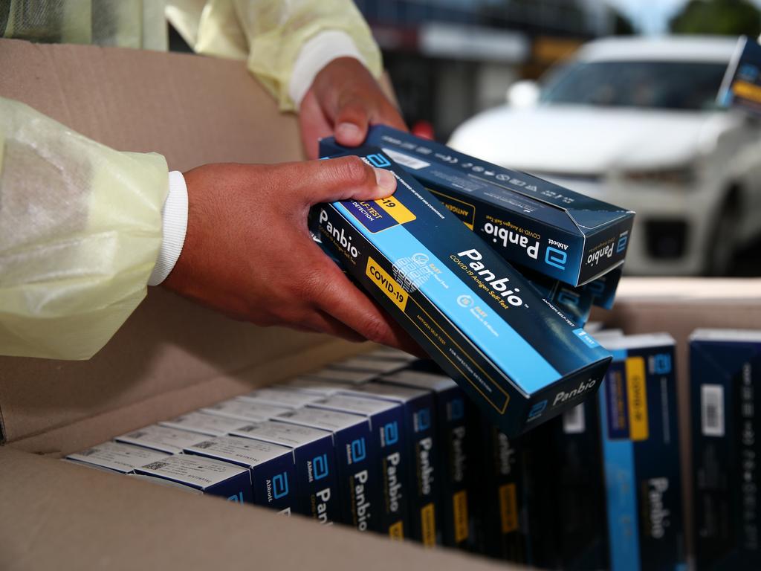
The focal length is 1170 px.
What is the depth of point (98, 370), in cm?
72.5
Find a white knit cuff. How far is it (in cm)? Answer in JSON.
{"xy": [172, 227], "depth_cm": 65.2}
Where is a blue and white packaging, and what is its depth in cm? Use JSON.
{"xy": [448, 454], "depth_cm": 78.6}
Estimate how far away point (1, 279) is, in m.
0.604
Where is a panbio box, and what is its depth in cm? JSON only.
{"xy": [513, 208], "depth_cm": 67.1}
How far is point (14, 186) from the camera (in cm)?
60.3
